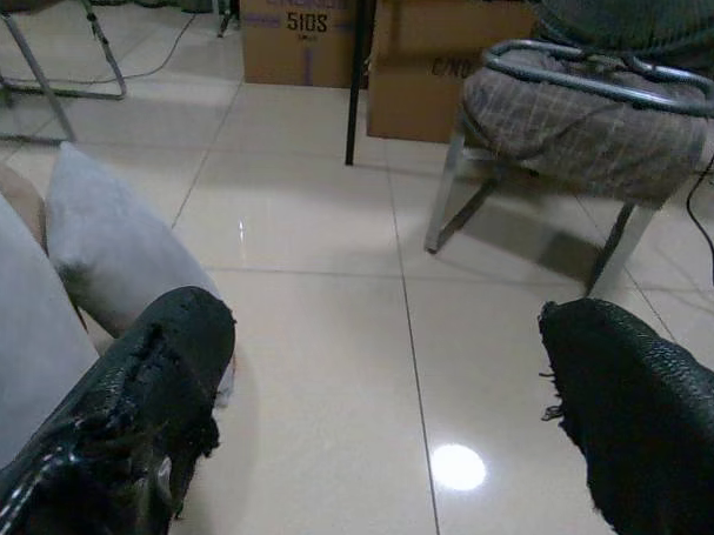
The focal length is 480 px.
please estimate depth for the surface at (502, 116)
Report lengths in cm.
83.4 cm.
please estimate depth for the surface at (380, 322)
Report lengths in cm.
95.1 cm.
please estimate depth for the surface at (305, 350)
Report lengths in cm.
88.6 cm.
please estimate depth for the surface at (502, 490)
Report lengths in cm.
71.6 cm.
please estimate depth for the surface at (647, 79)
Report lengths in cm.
93.2 cm.
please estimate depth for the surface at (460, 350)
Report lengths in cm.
90.9 cm.
